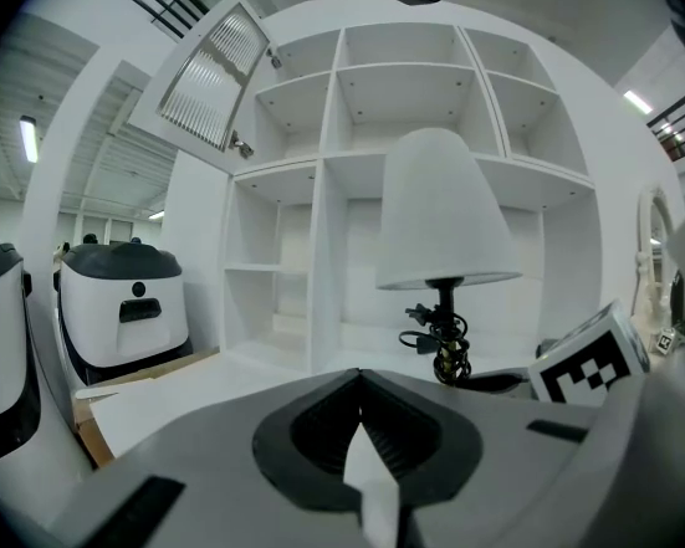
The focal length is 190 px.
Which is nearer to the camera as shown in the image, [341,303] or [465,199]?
[465,199]

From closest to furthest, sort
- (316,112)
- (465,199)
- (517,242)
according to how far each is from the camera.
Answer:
(465,199), (517,242), (316,112)

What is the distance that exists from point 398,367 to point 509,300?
426mm

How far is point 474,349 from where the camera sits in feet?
1.63

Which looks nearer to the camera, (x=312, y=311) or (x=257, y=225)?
(x=312, y=311)

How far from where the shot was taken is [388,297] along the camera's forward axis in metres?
0.60

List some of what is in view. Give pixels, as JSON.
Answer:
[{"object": "lamp", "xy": [440, 216]}]

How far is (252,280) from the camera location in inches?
22.66

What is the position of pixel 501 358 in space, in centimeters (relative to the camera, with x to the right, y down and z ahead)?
(48.9, 26.5, 43.7)

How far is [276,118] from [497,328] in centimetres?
108.3

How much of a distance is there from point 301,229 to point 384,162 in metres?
0.39

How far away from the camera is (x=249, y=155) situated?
501 mm

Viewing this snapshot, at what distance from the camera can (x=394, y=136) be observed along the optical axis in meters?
0.56

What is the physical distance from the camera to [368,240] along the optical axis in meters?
0.62

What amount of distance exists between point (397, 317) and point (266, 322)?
1.502 feet

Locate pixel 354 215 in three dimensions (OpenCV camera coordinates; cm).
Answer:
(4.1, -20.1, 62.6)

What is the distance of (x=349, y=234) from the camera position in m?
0.64

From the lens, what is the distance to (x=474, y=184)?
5.60 inches
